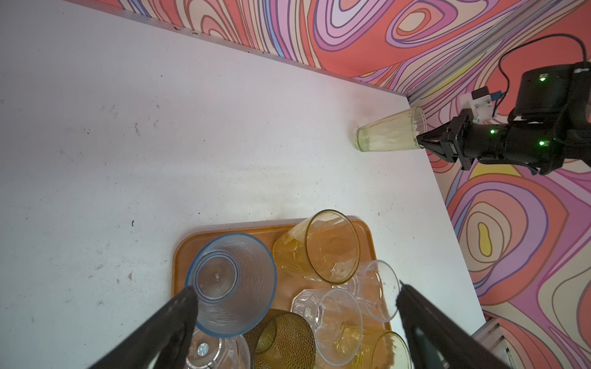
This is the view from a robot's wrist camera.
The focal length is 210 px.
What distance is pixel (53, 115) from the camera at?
27.9 cm.
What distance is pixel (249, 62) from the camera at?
46.8 cm.
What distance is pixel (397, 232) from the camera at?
52.4 cm.
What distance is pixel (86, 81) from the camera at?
30.9 cm.
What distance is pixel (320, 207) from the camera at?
43.7 cm.
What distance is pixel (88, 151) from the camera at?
28.5 cm.
